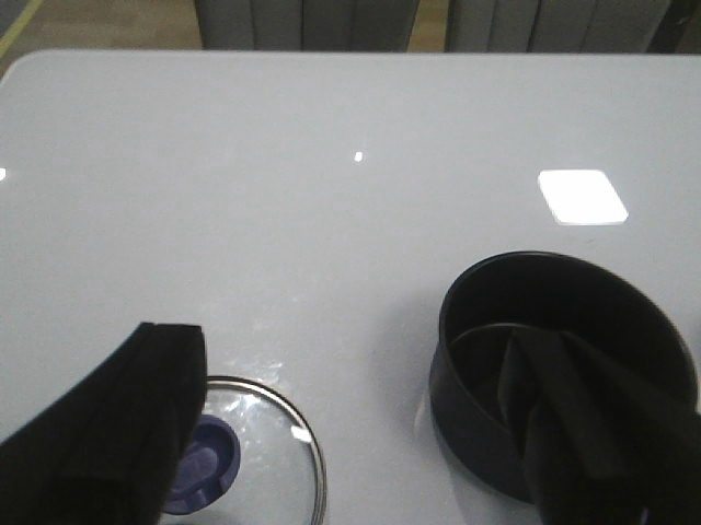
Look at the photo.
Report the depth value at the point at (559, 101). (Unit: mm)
About 760 mm.
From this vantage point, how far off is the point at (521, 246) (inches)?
About 21.8 in.
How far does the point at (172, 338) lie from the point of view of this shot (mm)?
About 93 mm.
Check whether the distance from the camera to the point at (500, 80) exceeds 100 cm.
Nope.
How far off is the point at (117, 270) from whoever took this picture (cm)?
About 50.0 cm.
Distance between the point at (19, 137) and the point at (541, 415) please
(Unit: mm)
About 699 mm.
